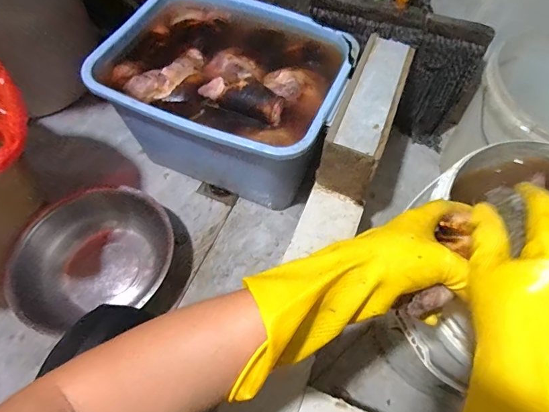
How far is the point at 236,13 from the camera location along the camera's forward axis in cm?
89.3

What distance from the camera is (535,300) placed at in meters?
0.240

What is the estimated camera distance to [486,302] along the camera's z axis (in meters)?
0.259

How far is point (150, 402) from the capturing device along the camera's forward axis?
26.5 cm

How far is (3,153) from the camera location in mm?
568

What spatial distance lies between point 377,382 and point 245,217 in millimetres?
453

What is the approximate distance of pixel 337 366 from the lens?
690 millimetres

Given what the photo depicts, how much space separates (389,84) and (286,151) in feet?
0.789

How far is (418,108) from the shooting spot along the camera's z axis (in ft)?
2.879

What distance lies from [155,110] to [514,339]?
25.29 inches

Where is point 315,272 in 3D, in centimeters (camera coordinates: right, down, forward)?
(3.0, 4.8, 28.0)

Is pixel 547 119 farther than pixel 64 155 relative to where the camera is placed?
No

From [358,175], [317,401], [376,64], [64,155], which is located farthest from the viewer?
[64,155]

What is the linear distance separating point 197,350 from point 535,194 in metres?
0.276

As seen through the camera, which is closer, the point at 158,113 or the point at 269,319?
the point at 269,319

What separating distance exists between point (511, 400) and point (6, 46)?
1101mm

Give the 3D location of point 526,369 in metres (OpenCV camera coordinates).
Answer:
(0.157, 0.101, 0.233)

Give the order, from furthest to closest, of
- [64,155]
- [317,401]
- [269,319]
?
[64,155] → [317,401] → [269,319]

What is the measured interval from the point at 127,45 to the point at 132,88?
129mm

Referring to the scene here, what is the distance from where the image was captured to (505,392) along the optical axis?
9.29 inches

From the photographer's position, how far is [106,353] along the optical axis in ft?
0.910

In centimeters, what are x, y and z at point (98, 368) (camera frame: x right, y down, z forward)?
(-11.8, 10.9, 27.1)

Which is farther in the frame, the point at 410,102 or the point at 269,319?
the point at 410,102
